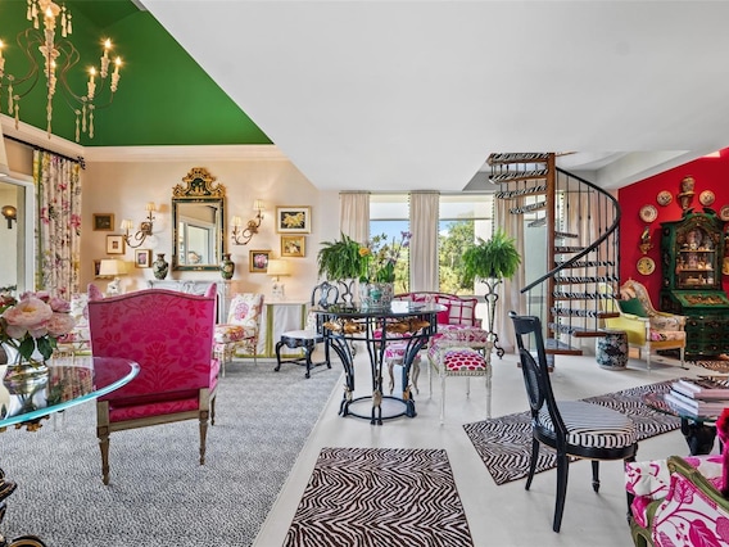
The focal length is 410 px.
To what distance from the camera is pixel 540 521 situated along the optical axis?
6.28 ft

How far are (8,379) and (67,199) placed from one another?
4.57 meters

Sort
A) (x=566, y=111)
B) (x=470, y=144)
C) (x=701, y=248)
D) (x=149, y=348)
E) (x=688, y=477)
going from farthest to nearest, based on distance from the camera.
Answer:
(x=701, y=248), (x=470, y=144), (x=566, y=111), (x=149, y=348), (x=688, y=477)

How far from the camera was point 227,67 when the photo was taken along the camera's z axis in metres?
2.52

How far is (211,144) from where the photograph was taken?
6018mm

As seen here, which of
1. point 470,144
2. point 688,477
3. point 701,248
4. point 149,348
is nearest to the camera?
point 688,477

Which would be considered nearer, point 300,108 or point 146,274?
point 300,108

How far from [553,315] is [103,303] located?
4.44 metres

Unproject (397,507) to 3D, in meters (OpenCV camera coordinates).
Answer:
(0.17, 1.17, 2.07)

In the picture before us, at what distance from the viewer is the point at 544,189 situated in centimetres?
487

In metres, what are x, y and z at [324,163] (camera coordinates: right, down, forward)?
(-0.44, -1.21, 4.60)

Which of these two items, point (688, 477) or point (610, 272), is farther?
point (610, 272)

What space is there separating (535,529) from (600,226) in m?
4.94

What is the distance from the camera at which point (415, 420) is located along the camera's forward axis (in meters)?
3.22

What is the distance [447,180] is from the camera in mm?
5345

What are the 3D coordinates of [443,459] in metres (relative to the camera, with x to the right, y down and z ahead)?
(0.50, 1.16, 2.57)

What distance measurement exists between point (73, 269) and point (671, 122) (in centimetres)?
691

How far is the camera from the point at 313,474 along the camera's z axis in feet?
7.91

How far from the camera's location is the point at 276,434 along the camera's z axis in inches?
118

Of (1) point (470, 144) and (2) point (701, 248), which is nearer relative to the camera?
(1) point (470, 144)

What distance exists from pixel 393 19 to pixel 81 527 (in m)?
2.80

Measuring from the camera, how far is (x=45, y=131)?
5232 millimetres

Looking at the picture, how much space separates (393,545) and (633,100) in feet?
10.6
